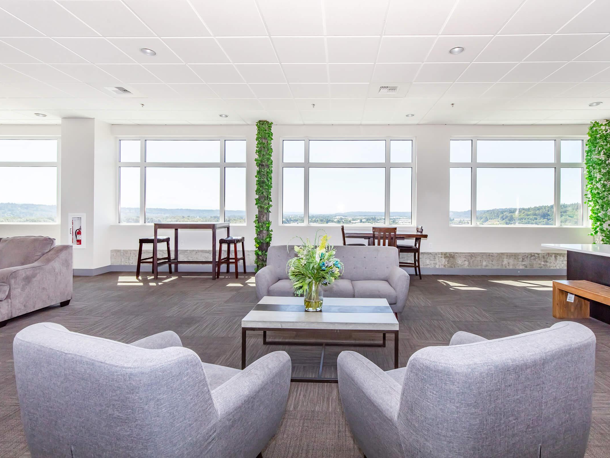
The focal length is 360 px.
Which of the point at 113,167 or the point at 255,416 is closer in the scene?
the point at 255,416

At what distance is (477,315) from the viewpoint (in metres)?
4.36

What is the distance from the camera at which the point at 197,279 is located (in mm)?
6635

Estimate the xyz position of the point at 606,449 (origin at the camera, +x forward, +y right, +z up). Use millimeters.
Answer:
(1907, 1545, -1132)

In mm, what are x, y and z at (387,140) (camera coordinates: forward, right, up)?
(7585, 1706, 1835)

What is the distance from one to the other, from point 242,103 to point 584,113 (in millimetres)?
5959

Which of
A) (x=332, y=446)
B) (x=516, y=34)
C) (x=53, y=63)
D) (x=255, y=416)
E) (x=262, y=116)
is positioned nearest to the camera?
(x=255, y=416)

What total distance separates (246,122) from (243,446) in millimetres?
6688

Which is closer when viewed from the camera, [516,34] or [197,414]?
[197,414]

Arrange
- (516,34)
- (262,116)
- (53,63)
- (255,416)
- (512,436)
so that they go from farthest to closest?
(262,116) > (53,63) > (516,34) > (255,416) > (512,436)

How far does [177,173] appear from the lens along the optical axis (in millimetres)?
7750

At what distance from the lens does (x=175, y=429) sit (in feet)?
3.49

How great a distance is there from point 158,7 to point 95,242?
5.23 metres

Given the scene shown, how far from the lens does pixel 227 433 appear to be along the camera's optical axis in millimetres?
1247

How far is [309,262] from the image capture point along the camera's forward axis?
8.81ft

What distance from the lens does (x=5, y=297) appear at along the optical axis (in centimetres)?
370

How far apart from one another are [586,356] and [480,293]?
4.79 metres

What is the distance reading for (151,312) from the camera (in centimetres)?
441

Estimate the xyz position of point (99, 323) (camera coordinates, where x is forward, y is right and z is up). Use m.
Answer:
(3.91, -2.25, -1.04)

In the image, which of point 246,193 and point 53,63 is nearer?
point 53,63

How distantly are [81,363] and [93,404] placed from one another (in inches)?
5.1

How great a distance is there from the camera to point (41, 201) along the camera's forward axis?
302 inches

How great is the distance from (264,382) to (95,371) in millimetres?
653
